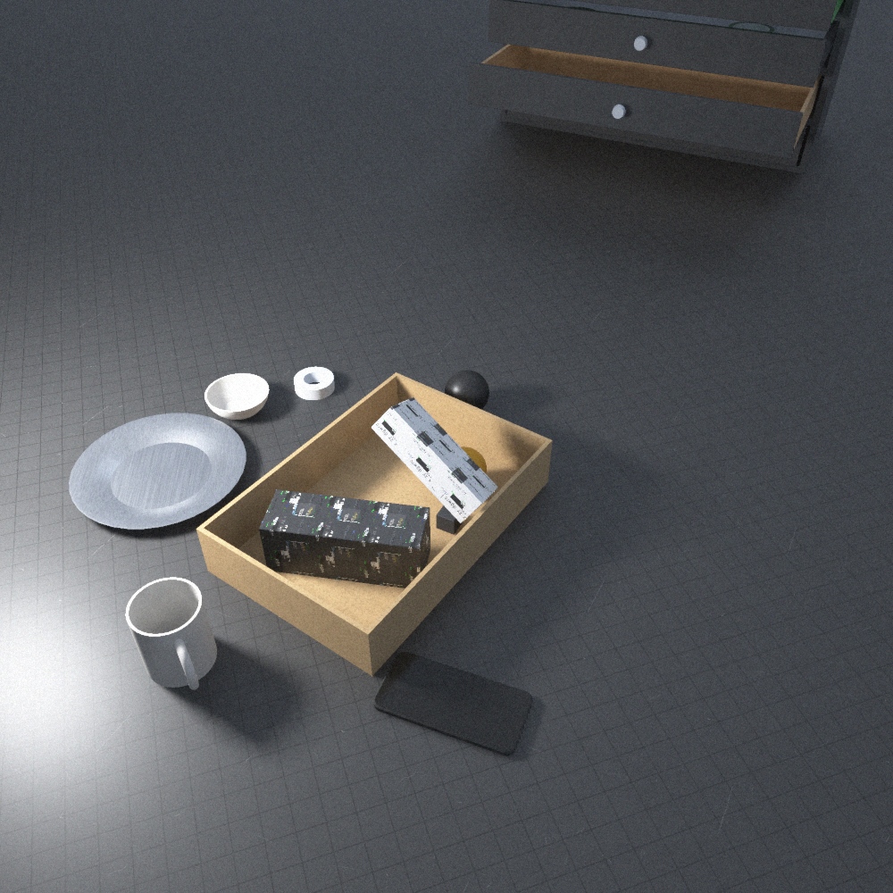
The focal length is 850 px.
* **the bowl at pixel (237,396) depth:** 1.304 m
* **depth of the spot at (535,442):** 1.133 m
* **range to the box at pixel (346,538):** 0.984 m
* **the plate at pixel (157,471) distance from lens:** 1.181 m
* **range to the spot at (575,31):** 1.830 m
